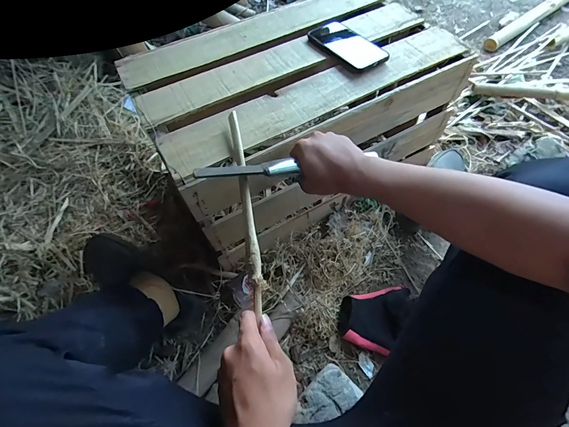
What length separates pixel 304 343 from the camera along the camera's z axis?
0.66 metres

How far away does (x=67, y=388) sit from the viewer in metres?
0.26

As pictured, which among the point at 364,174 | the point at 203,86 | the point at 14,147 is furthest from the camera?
the point at 14,147

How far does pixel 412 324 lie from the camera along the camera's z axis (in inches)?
15.73

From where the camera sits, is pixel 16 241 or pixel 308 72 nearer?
pixel 308 72

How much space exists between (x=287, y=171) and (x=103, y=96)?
2.874ft

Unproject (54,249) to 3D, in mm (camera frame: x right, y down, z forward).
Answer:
(-541, 85, 781)

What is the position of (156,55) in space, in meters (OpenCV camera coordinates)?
(-0.252, -0.312, 0.630)

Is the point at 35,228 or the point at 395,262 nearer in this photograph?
the point at 395,262

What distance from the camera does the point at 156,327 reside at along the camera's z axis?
0.55 meters

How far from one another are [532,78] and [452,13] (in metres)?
0.54

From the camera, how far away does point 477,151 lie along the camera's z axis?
885mm

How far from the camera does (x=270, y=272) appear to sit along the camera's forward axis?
2.328 feet

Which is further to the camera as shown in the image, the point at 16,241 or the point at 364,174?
the point at 16,241

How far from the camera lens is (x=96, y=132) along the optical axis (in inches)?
38.11

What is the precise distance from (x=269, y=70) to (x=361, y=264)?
17.87 inches

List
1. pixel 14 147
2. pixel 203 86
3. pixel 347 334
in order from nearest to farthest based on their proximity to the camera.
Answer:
1. pixel 203 86
2. pixel 347 334
3. pixel 14 147

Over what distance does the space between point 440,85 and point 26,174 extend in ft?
3.45

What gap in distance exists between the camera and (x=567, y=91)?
0.99 metres

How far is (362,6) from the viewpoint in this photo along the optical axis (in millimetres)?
683

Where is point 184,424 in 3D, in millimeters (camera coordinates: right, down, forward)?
(-92, 198, 310)

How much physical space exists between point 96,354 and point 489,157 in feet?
3.27

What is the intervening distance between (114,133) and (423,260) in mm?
943
